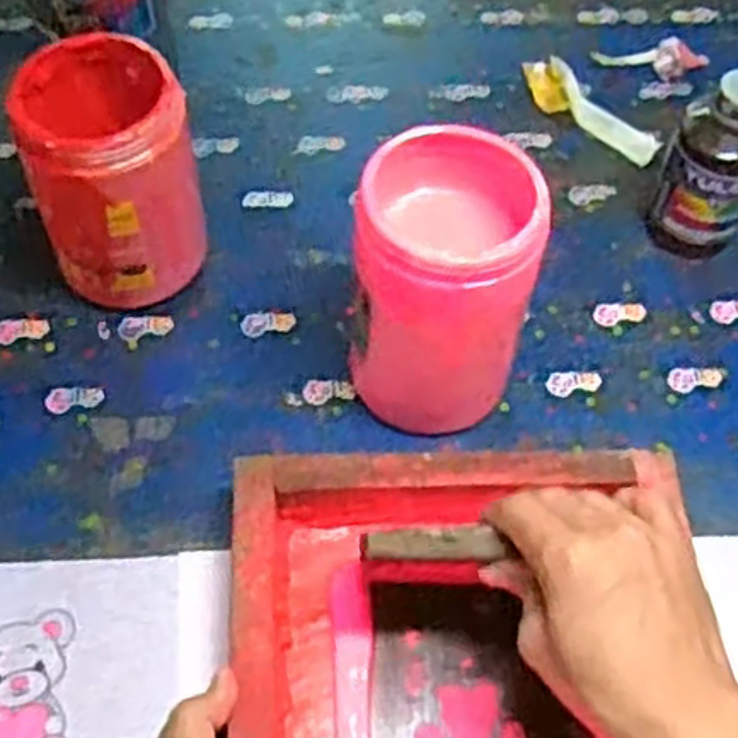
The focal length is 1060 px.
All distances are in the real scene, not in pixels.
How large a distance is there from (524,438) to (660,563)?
0.187 m

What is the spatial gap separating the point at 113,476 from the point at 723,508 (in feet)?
1.159

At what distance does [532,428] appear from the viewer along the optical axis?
62.7cm

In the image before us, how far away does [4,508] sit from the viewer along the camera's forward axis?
0.598 meters

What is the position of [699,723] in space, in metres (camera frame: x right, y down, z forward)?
(0.128, 0.138, 0.411)

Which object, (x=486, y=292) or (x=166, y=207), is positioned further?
(x=166, y=207)

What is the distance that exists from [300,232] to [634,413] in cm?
24.6

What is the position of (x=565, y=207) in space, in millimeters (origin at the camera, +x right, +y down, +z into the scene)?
(135, -111, 722)

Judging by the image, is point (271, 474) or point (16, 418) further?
point (16, 418)

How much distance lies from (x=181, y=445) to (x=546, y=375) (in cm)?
22.5

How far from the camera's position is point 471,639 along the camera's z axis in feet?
1.868

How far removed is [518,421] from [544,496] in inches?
6.11

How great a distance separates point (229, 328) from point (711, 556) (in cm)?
31.8

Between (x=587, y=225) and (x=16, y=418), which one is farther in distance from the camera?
(x=587, y=225)

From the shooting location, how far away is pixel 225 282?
68.1 centimetres

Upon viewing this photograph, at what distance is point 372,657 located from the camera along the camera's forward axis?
559mm

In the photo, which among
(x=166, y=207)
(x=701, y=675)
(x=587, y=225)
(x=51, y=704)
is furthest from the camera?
(x=587, y=225)

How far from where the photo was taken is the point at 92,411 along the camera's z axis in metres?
0.634

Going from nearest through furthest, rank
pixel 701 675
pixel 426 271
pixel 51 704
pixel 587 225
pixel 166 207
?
pixel 701 675
pixel 426 271
pixel 51 704
pixel 166 207
pixel 587 225

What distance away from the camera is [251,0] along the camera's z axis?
2.680 ft

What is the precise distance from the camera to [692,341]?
0.669 m

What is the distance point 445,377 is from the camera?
55.5cm

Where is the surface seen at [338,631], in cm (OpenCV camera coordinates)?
(-1.6, 14.0, 56.4)
